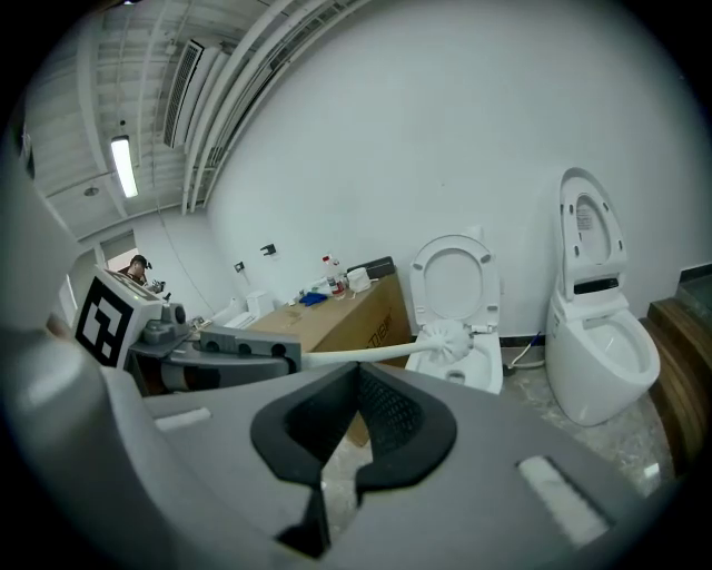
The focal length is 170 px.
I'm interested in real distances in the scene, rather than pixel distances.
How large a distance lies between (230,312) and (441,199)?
10.961 feet

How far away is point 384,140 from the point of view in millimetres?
786

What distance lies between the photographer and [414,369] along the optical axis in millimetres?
592

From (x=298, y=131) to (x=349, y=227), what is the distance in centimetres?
90.0

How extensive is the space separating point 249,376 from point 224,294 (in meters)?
4.04

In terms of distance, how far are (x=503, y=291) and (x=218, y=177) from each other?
3.65m

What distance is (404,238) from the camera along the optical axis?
968mm

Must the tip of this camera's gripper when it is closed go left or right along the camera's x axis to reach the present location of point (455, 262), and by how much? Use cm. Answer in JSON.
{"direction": "right", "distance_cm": 38.0}

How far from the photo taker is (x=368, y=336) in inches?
29.02

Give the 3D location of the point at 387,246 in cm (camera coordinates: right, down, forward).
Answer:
(17.2, -22.8, 104.2)

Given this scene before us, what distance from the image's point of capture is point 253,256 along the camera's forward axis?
6.716ft

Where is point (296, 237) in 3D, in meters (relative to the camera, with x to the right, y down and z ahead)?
(-0.580, -0.407, 1.438)

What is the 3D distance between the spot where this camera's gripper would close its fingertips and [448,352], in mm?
205

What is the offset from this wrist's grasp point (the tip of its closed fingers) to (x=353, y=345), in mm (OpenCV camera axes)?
(-22, 198, 537)

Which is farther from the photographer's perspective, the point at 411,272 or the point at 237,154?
the point at 237,154

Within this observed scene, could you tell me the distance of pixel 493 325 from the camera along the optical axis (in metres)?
0.56

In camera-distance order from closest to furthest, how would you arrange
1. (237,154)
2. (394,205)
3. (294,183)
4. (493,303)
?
(493,303), (394,205), (294,183), (237,154)

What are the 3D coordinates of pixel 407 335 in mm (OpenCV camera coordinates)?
(333, 376, 1135)

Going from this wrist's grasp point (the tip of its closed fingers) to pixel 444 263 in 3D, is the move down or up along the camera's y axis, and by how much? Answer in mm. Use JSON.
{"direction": "up", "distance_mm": 131}

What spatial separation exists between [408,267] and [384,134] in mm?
812

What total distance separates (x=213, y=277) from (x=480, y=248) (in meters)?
4.20

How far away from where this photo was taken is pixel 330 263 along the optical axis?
816 mm

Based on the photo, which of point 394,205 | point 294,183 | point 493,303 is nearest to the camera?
point 493,303

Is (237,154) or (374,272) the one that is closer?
(374,272)

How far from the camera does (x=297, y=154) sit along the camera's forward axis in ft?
3.58

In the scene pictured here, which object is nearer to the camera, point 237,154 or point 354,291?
point 354,291

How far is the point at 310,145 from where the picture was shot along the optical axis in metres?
1.01
